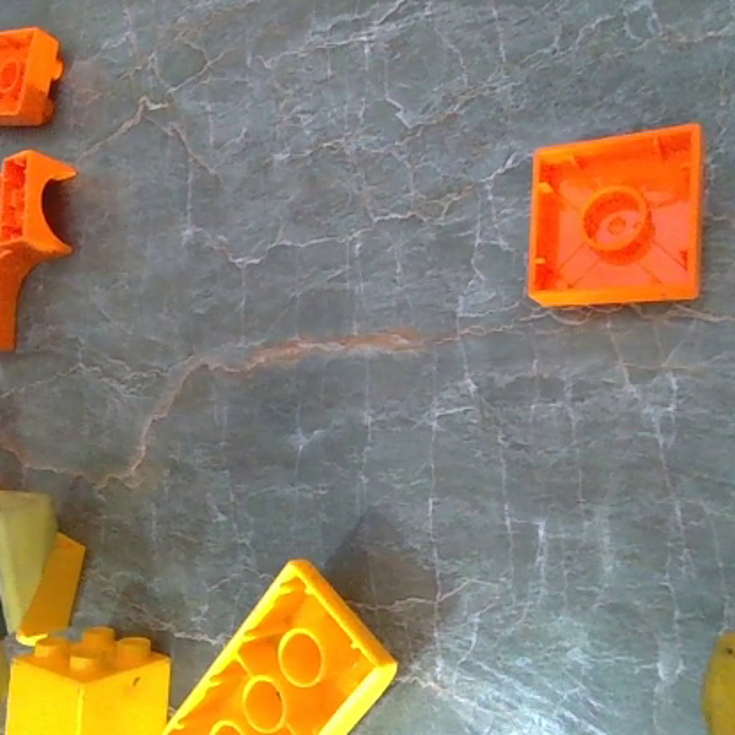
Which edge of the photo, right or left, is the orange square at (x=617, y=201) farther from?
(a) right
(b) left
(b) left
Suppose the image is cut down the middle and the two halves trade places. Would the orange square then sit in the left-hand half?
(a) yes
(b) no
(a) yes
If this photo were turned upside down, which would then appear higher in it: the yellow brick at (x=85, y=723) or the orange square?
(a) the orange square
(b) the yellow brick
(b) the yellow brick
